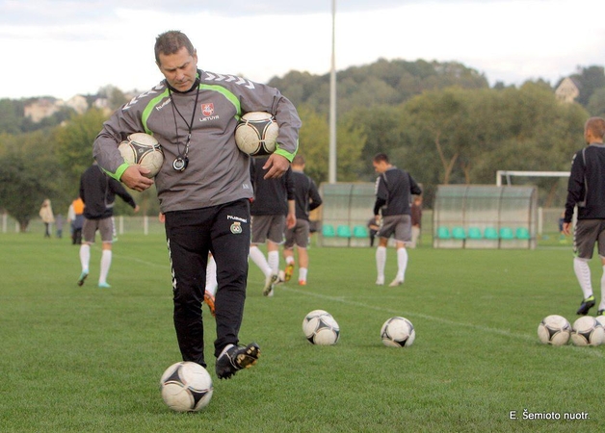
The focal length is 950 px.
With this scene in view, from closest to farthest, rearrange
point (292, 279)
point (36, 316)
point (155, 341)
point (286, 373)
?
point (286, 373)
point (155, 341)
point (36, 316)
point (292, 279)

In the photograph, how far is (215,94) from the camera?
584cm

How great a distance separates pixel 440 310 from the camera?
1165 cm

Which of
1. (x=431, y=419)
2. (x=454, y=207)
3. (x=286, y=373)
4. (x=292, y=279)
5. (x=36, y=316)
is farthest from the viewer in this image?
(x=454, y=207)

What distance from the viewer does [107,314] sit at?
11.1 metres

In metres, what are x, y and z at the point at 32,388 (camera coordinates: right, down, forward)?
(-1.76, 1.12, 6.16)

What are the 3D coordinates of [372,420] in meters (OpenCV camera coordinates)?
(0.38, 1.11, 5.12)

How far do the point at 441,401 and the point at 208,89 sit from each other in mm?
2373

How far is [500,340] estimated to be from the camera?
28.5 feet

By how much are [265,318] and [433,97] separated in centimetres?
6808

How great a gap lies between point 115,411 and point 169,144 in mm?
1632

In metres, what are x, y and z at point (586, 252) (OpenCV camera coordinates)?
(3.34, 0.43, 11.14)

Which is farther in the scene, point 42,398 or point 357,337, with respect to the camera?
point 357,337

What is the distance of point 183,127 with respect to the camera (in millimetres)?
5770

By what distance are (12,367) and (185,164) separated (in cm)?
243

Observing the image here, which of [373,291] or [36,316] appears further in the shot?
[373,291]

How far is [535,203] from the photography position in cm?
3838

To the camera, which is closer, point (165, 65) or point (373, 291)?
point (165, 65)

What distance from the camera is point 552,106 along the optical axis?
233ft

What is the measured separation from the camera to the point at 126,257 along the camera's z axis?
2689cm

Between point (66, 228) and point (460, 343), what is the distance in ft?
208

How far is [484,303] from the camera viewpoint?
12.7m

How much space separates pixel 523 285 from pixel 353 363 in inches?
383
